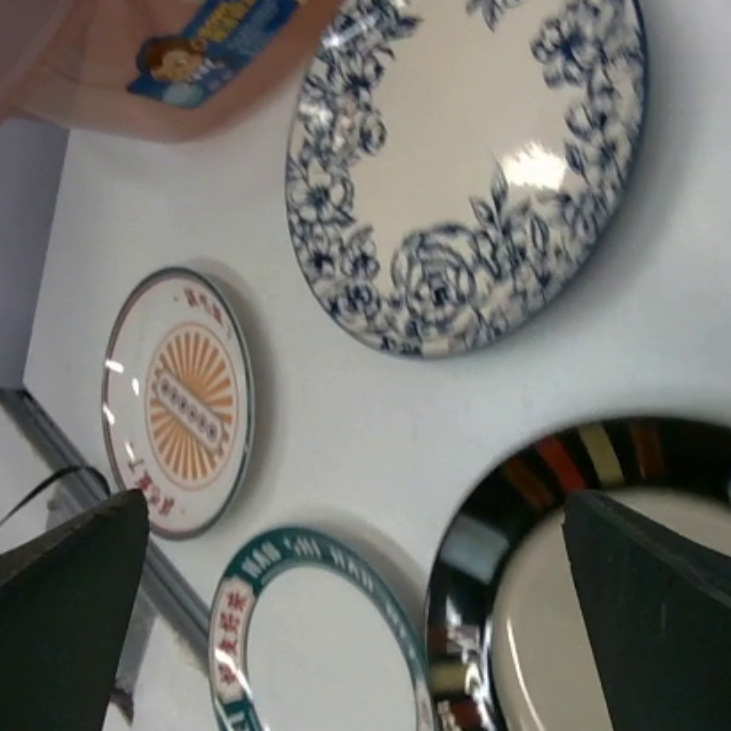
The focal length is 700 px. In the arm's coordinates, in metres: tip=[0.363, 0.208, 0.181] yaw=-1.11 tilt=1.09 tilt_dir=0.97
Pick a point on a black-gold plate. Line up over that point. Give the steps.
Black-gold plate: at (726, 465)
Where the gripper would land: (654, 467)
Gap right in the picture ~ 0.027 m
Gap up in the picture ~ 0.002 m
Picture right, in the arm's axes = (cos(yaw), sin(yaw)) = (cos(-1.11), sin(-1.11)) = (0.445, -0.896)
Picture up, in the arm's axes = (-sin(yaw), cos(yaw)) = (0.896, 0.445)
Move = gap right * picture right + gap up * picture up = 0.027 * (0.445, -0.896) + 0.002 * (0.896, 0.445) = (0.014, -0.023) m
New position = tip + move = (0.363, 0.208) + (0.014, -0.023) = (0.377, 0.185) m
Length of the move = sqrt(0.014**2 + (-0.023)**2) = 0.027 m
Lined up before moving (within 0.02 m)? 0.027 >= 0.02, so no
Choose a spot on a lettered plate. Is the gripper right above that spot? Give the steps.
Lettered plate: at (319, 669)
Where the gripper would land: (654, 467)
Gap right in the picture ~ -0.215 m
Gap up in the picture ~ -0.131 m
Picture right, in the arm's axes = (cos(yaw), sin(yaw)) = (cos(-1.11), sin(-1.11)) = (0.445, -0.896)
Picture up, in the arm's axes = (-sin(yaw), cos(yaw)) = (0.896, 0.445)
Move = gap right * picture right + gap up * picture up = -0.215 * (0.445, -0.896) + (-0.131) * (0.896, 0.445) = (-0.213, 0.134) m
New position = tip + move = (0.363, 0.208) + (-0.213, 0.134) = (0.150, 0.342) m
Length of the move = sqrt((-0.213)**2 + 0.134**2) = 0.252 m
Lined up (within 0.02 m)? 0.252 >= 0.02, so no
